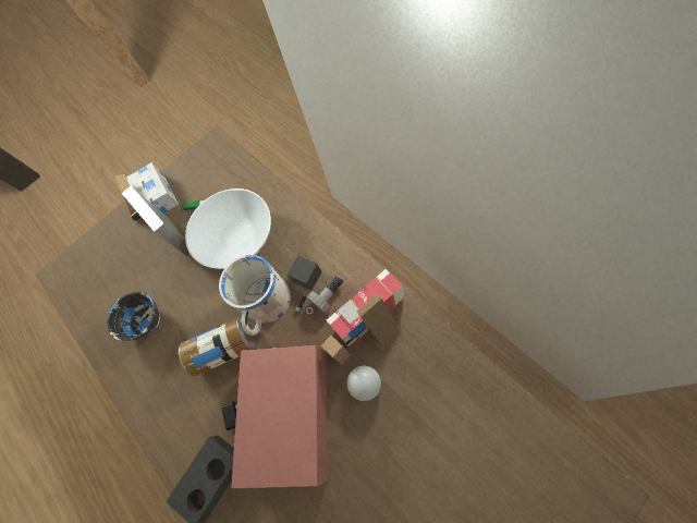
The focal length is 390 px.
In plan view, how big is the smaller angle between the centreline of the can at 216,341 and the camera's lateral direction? 23 deg
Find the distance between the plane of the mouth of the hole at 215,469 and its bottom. 0.026 metres
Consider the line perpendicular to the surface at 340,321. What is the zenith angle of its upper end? 0 deg
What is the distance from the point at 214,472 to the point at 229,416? 0.088 metres
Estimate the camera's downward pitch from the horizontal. 65 deg
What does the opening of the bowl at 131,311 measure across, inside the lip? 0.091 metres
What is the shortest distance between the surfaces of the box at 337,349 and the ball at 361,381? 0.027 metres
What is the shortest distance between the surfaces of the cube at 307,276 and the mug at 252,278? 0.013 metres
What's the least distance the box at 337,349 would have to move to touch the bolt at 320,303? 0.058 metres
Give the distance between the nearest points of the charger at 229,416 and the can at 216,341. 0.068 metres
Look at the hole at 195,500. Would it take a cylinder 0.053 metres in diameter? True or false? false
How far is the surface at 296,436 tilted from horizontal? 0 deg
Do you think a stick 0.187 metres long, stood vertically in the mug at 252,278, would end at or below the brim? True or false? false
